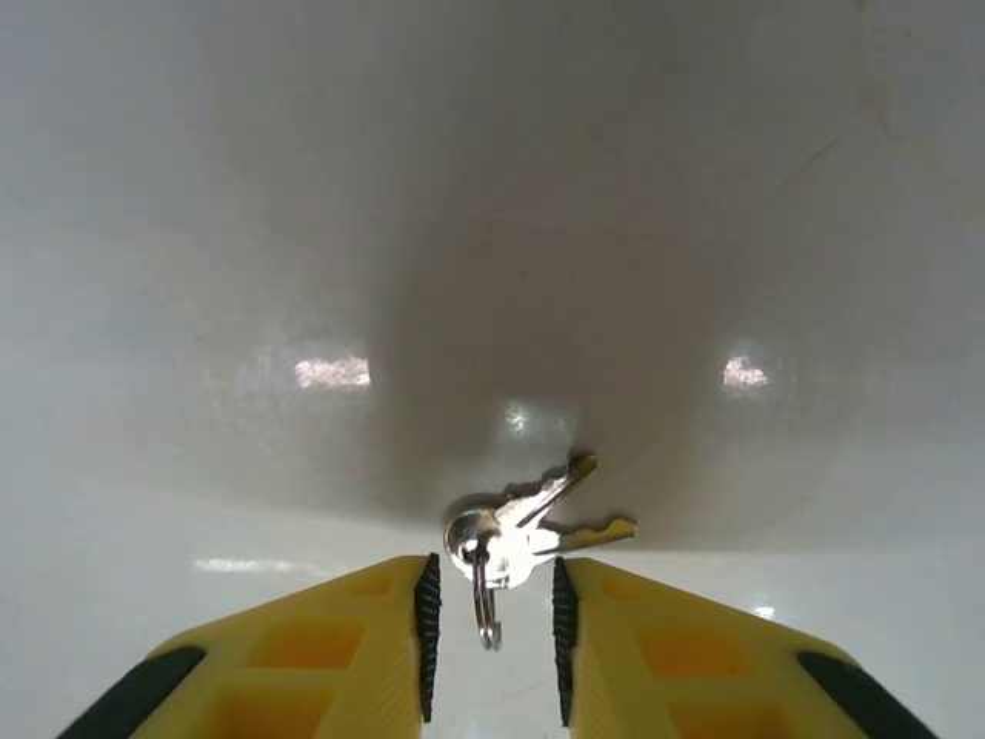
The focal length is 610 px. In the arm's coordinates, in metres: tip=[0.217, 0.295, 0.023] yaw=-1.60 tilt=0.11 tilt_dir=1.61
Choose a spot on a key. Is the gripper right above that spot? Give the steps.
Key: at (533, 524)
Where the gripper would land: (503, 548)
Offset right in the picture ≈ 0.005 m
Offset up in the picture ≈ 0.005 m
Picture right, in the arm's axes = (cos(yaw), sin(yaw)) = (cos(-1.60), sin(-1.60)) = (-0.029, -1.000)
Picture up, in the arm's axes = (-sin(yaw), cos(yaw)) = (1.000, -0.029)
Move = offset right * picture right + offset up * picture up = 0.005 * (-0.029, -1.000) + 0.005 * (1.000, -0.029) = (0.005, -0.005) m
New position = tip + move = (0.217, 0.295) + (0.005, -0.005) = (0.222, 0.290) m
Distance to move = sqrt(0.005^2 + (-0.005)^2) = 0.007 m
Lined up (within 0.02 m)? 0.007 < 0.02, so yes
